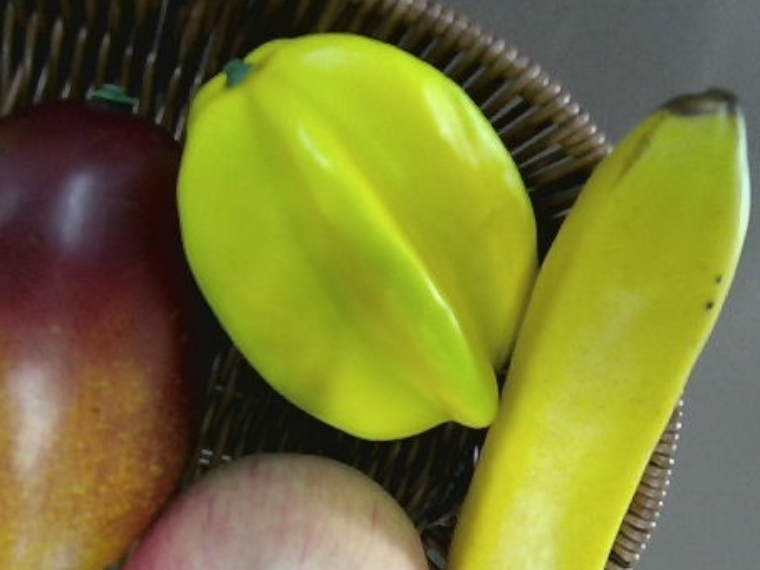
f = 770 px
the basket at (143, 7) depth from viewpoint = 18 cm.
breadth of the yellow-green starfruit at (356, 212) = 8 cm.
